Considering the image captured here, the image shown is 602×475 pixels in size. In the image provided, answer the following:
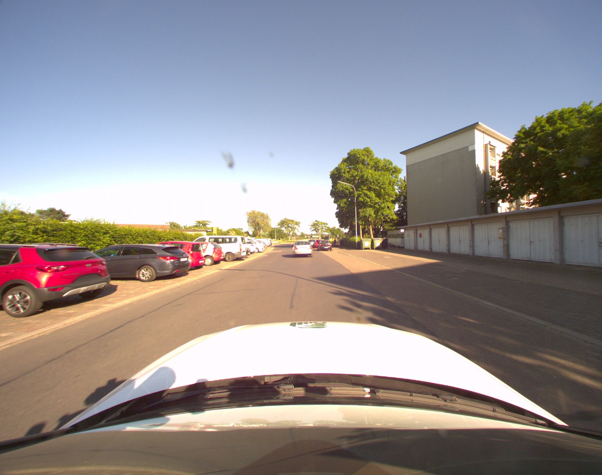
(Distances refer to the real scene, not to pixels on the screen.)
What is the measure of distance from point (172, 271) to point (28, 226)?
6.81 meters

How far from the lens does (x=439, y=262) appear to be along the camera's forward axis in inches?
505

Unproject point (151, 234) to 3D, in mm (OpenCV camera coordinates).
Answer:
(-12065, -153, 17713)

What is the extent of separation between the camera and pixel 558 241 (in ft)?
35.5

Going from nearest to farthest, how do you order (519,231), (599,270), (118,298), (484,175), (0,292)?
(0,292), (118,298), (599,270), (519,231), (484,175)

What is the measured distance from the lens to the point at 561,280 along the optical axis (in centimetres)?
719

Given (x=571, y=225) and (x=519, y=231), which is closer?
(x=571, y=225)

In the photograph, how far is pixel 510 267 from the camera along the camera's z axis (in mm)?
10822

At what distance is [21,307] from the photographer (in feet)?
15.9

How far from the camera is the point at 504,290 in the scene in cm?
628

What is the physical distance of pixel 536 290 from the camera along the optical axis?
6.11m

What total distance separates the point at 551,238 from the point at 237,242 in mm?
18613

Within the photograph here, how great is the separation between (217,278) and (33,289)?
513 cm

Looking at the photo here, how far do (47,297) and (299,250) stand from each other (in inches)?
558

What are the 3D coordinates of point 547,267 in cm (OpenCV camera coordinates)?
(1086, 138, 1011)

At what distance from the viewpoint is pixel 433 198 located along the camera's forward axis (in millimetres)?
35677

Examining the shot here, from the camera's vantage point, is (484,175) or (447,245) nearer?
(447,245)

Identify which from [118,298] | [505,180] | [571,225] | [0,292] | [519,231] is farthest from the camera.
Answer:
[505,180]

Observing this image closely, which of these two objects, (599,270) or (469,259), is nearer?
(599,270)

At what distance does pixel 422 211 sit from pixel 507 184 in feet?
38.0

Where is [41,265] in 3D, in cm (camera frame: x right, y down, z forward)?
(-573, 63, 490)

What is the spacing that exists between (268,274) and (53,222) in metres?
11.3

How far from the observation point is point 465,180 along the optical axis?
31796 mm
